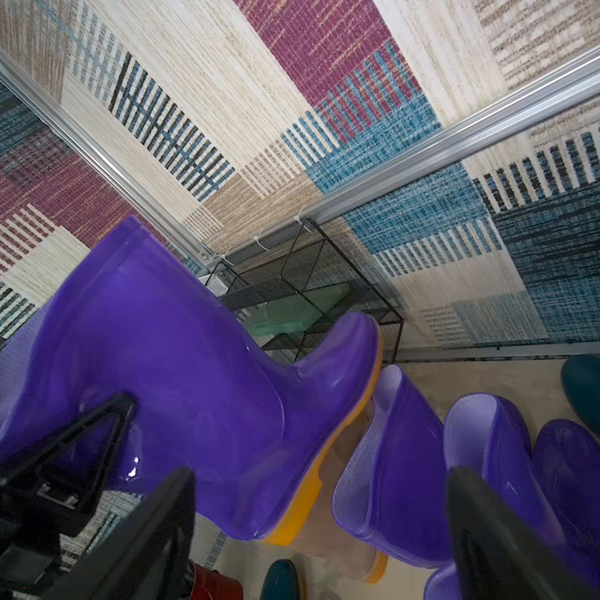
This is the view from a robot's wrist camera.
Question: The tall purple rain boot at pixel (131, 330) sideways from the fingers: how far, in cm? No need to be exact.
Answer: Roughly 14 centimeters left for the tall purple rain boot at pixel (131, 330).

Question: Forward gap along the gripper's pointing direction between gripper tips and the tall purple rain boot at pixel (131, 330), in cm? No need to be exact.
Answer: It's 15 centimeters.

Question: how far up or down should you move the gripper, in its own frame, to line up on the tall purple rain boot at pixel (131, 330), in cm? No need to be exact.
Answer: The up/down offset of the tall purple rain boot at pixel (131, 330) from the tool axis, in the gripper's own frame, is 5 centimeters down.

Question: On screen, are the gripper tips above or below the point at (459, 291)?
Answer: In the image, the gripper tips are below the point at (459, 291).

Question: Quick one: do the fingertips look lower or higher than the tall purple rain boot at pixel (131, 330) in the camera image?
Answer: In the camera image, the fingertips appear lower than the tall purple rain boot at pixel (131, 330).

